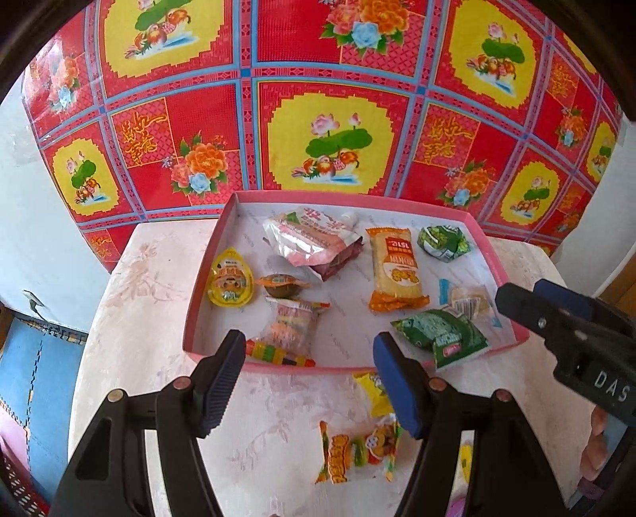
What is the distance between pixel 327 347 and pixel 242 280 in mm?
81

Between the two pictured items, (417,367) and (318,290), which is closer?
(417,367)

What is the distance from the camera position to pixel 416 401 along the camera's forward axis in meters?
0.065

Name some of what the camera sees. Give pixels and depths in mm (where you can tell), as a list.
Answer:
- orange packet (395, 274): 186 mm
- yellow jelly cup (230, 278): 177 mm
- orange-yellow candy packet (357, 449): 105 mm
- blue floor mat (24, 358)
- yellow wrapper (373, 391): 136 mm
- pink-rimmed tray (348, 331): 178 mm

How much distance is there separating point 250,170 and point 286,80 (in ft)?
0.307

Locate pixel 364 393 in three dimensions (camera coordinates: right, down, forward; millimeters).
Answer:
(39, 84, 151)

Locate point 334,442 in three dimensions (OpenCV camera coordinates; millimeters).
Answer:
(14, 91, 106)

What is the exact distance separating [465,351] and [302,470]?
0.433 ft

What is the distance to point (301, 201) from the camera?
0.790ft

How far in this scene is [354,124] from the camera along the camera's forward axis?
0.180 metres

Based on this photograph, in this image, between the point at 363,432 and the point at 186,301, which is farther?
the point at 186,301

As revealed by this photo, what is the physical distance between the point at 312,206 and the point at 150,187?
179mm

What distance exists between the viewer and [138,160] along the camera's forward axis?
0.182 m

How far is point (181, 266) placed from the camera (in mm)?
208

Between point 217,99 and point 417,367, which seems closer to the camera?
point 417,367

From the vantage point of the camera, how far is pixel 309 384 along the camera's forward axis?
0.503 ft

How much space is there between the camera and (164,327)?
0.169 m

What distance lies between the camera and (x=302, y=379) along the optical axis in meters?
0.155
